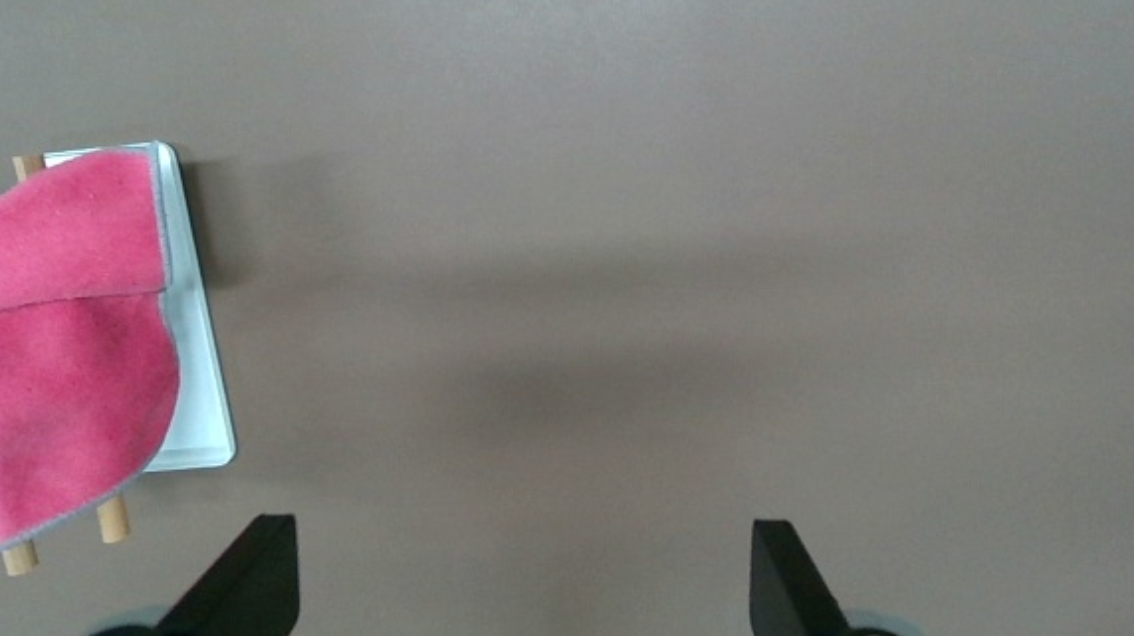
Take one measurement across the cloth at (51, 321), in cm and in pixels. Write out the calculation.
True span: about 19.8 cm
Edge pixels: (37, 173), (70, 514)
Span in pixels = sqrt((70 - 37)^2 + (514 - 173)^2) = 343 px
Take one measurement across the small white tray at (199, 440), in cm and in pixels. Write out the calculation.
True span: about 24.3 cm
Edge pixels: (164, 144), (192, 468)
Span in pixels = sqrt((192 - 164)^2 + (468 - 144)^2) = 325 px
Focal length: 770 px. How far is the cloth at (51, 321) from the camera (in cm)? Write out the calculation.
Distance = focal length * true span / span in pixels = 770 * 19.8 / 343 = 44.4 cm
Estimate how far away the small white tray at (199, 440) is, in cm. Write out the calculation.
Distance = focal length * true span / span in pixels = 770 * 24.3 / 325 = 57.6 cm
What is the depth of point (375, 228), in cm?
54.2
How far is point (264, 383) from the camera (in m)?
0.567
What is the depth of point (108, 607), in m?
0.606
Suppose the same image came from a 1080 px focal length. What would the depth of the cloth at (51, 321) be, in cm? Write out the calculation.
Distance = focal length * true span / span in pixels = 1080 * 19.8 / 343 = 62.3 cm
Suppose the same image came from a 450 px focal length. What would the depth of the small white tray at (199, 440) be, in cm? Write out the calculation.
Distance = focal length * true span / span in pixels = 450 * 24.3 / 325 = 33.6 cm
